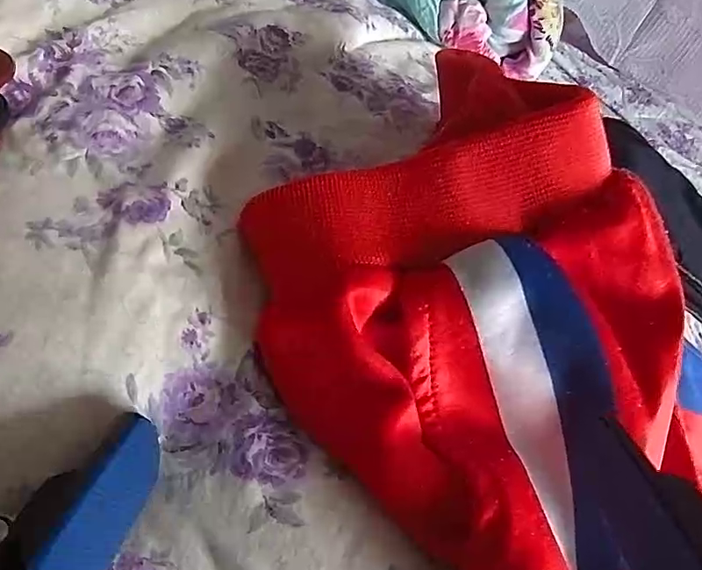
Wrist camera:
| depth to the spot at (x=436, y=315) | 12.7 centimetres. |
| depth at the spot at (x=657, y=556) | 6.8 centimetres. |
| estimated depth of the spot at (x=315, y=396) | 12.1 centimetres. |
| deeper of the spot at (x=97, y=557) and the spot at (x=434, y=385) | The spot at (x=434, y=385). |
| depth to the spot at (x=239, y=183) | 16.8 centimetres. |
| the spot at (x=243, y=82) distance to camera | 20.5 centimetres. |
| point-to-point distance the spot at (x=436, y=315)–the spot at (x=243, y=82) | 13.4 centimetres. |
